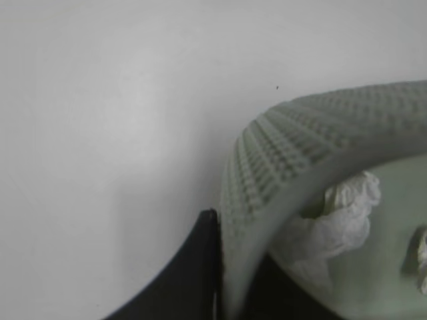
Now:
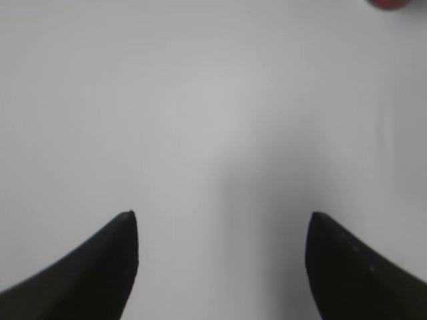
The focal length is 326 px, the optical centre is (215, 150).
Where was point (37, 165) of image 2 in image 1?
out of view
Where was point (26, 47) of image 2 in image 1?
out of view
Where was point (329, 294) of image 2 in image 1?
on the gripper
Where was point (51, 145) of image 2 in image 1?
out of view
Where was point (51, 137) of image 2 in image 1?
out of view
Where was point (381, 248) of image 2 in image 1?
out of view
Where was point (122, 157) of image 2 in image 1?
out of view
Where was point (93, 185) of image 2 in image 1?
out of view
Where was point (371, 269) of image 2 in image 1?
on the gripper
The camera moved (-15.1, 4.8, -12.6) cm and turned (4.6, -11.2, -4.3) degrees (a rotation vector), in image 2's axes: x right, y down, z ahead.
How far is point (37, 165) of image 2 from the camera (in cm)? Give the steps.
Match in image 1: out of view, so can't triangulate
Estimated depth ≈ 38.2 cm
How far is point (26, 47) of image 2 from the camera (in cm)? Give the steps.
Match in image 1: out of view, so can't triangulate
Estimated depth ≈ 38.3 cm
